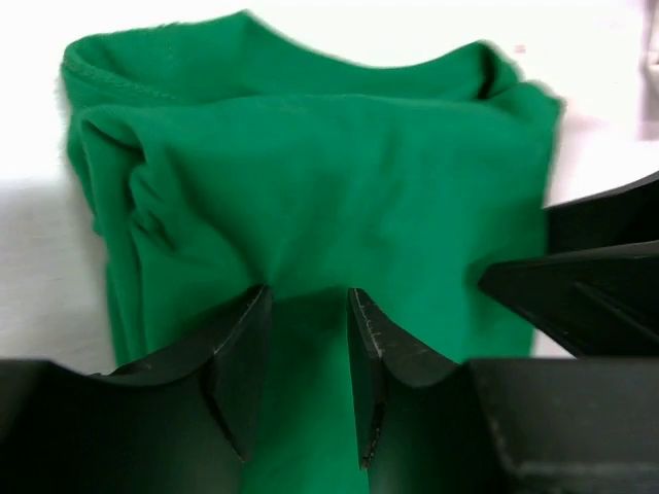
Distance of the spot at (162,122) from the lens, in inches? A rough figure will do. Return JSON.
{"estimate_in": 4}
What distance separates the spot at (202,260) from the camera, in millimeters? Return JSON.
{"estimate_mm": 126}
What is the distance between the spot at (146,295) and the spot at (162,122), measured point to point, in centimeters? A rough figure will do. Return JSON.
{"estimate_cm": 5}
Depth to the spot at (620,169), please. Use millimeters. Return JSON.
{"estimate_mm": 341}
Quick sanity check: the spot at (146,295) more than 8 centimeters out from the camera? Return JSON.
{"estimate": true}
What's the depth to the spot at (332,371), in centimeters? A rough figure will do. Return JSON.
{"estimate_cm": 17}
